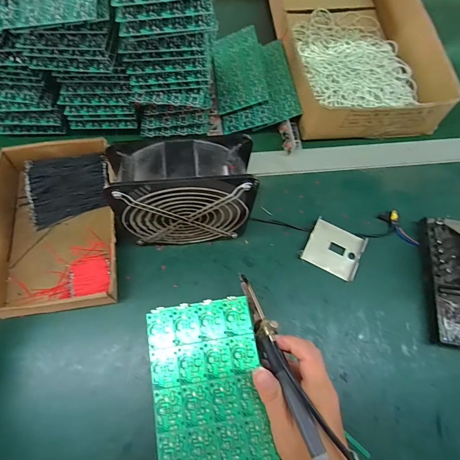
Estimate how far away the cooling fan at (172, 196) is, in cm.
36.5
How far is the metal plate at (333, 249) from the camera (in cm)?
41.6
